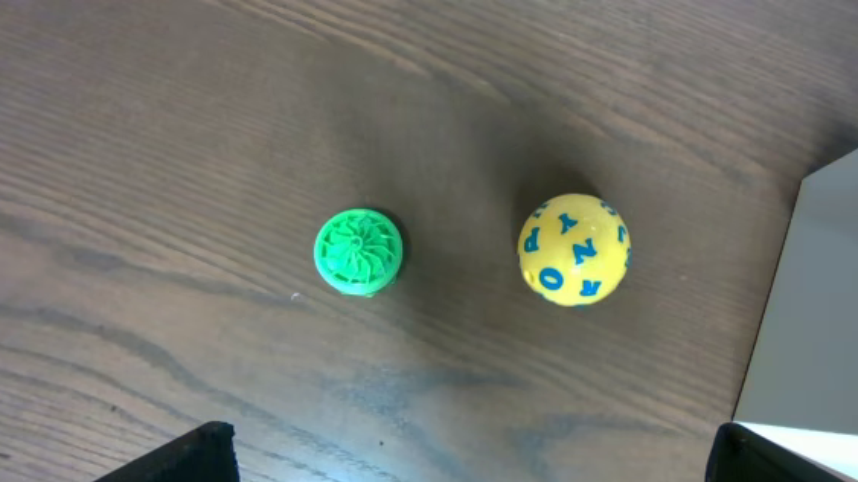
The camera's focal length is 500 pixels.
Operator: right shift needed to reach the green ridged toy at (358, 249)?
A: Yes B: No
Robot: B
Operator: how far ahead of the gripper tips is the yellow ball at (575, 237) along its axis
A: 4.9 centimeters B: 11.4 centimeters C: 7.4 centimeters D: 17.5 centimeters
Robot: D
Operator: Would a 47 centimeters advance of the TCP along its approach vector fall short of the green ridged toy at (358, 249)?
A: Yes B: No
Robot: B
Operator: Sideways adjustment for the yellow ball at (575, 237)?
A: 5.8 centimeters left B: 5.8 centimeters right
Robot: B
